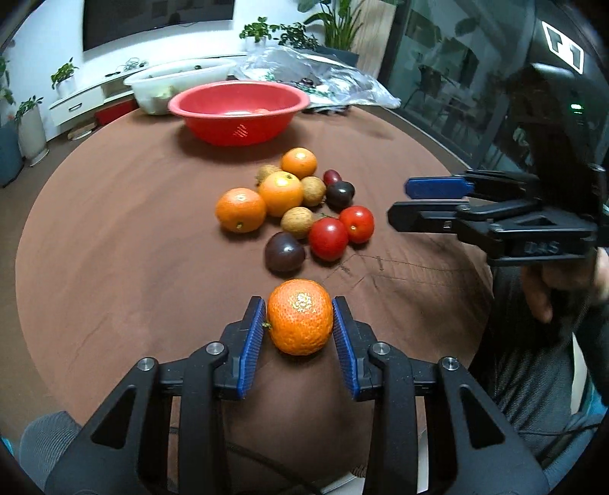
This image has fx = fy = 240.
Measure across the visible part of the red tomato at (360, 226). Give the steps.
True size: about 3.1 cm
Endpoints: (350, 207), (367, 240)
Size in the image = sqrt((367 - 350)^2 + (240 - 207)^2) = 37 px
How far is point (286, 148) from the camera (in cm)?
28.8
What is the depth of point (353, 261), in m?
0.185
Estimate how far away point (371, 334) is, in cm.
8.8
